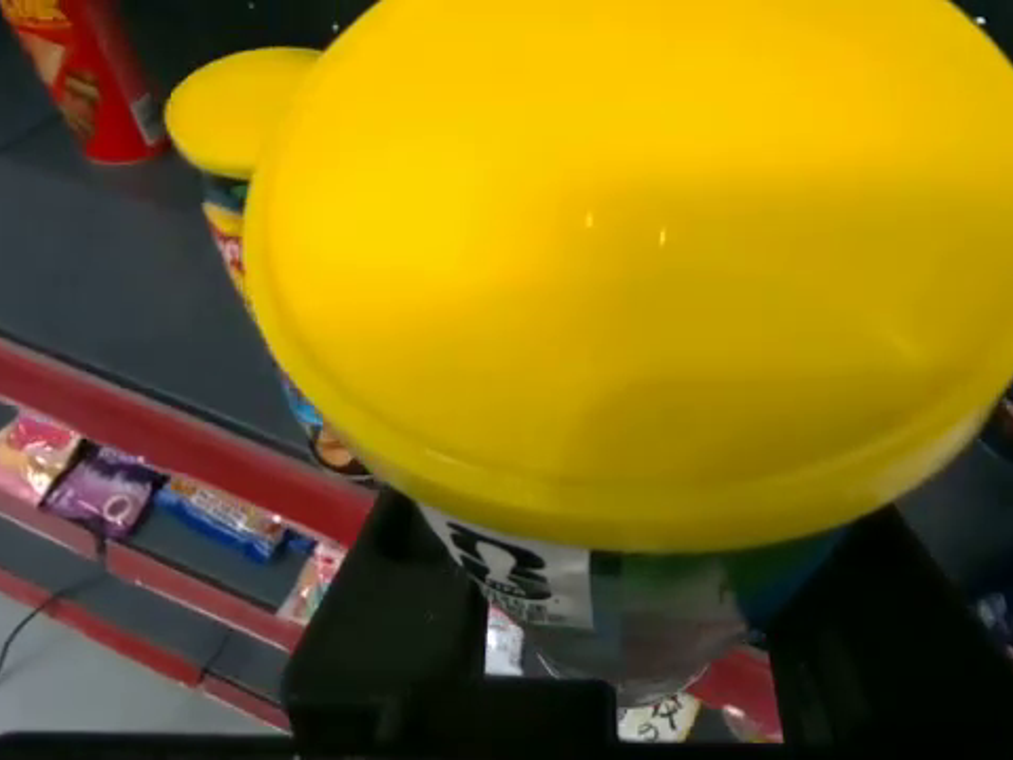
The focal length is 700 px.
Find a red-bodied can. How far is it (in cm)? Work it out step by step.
Position in the image: (74, 41)
Opposite edges: (50, 91), (129, 51)
Span in pixels = √((129 − 50)² + (91 − 51)²) = 89 px
True span ≈ 5.8 cm
Depth = focal length × true span ÷ span in pixels = 700 × 5.8 ÷ 89 = 45.6 cm
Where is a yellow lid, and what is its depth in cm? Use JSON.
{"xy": [228, 102], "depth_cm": 21.7}
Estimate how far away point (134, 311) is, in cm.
43.1
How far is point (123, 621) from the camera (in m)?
1.081
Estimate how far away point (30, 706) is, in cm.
110.6
